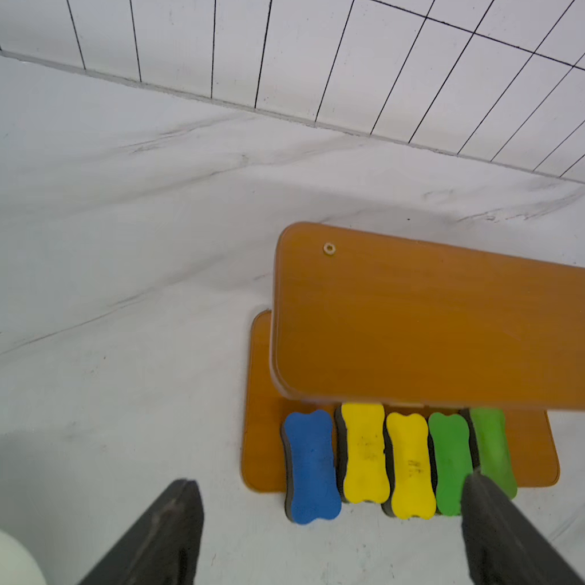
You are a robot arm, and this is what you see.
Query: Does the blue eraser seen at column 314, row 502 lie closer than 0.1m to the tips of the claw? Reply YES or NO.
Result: NO
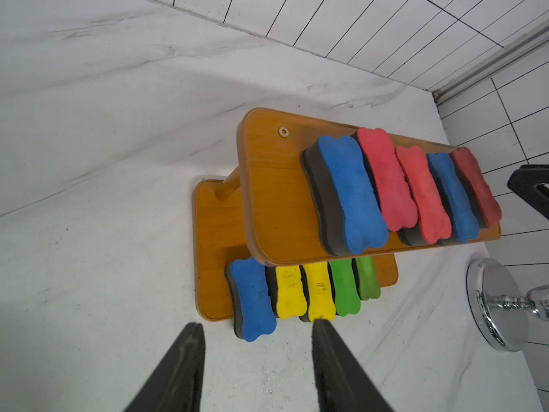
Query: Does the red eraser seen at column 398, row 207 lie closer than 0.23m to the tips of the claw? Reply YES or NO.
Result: YES
